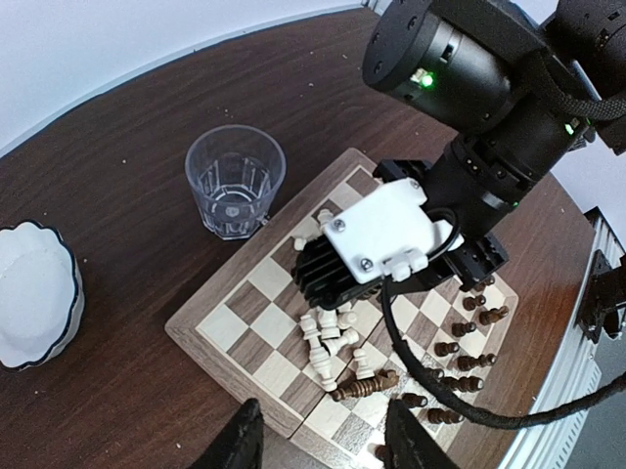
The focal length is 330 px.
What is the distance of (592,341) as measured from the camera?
1.342 feet

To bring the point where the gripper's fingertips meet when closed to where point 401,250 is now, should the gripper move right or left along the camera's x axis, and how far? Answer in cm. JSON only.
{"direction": "right", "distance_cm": 3.9}

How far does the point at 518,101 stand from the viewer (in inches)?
5.47

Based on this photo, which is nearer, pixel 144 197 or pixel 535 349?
pixel 144 197

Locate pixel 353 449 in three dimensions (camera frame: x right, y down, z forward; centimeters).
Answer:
(2.8, 18.2, 25.2)

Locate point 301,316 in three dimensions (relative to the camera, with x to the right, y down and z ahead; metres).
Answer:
(-0.017, 0.062, 0.279)

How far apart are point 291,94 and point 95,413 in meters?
0.448

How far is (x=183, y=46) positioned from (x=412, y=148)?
391mm

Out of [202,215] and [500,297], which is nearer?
[202,215]

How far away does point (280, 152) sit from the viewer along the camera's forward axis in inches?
10.71

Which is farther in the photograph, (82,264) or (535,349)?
(535,349)

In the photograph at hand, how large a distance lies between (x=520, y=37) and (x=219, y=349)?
0.947ft

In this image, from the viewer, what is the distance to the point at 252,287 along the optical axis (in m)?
0.288

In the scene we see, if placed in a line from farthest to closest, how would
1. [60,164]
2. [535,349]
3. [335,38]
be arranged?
[335,38]
[535,349]
[60,164]

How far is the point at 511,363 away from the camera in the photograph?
355 millimetres

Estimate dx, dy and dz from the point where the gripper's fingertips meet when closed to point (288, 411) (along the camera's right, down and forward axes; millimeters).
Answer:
(-30, 89, 160)

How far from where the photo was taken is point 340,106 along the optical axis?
17.43 inches

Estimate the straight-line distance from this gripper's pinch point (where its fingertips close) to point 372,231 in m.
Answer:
0.099

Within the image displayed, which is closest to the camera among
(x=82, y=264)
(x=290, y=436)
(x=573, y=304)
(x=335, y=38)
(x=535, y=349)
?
(x=290, y=436)

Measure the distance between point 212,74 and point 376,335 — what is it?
40.1 cm

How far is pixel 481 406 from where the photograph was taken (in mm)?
324

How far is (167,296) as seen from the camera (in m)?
0.287

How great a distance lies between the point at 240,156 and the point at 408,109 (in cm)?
30.7

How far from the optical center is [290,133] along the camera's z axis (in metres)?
0.399

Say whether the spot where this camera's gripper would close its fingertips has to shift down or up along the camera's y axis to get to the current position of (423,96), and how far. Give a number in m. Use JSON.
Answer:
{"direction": "up", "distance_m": 0.116}

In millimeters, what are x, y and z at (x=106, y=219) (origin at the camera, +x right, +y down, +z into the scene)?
(-227, -26, 296)

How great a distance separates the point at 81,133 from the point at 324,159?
0.315 meters
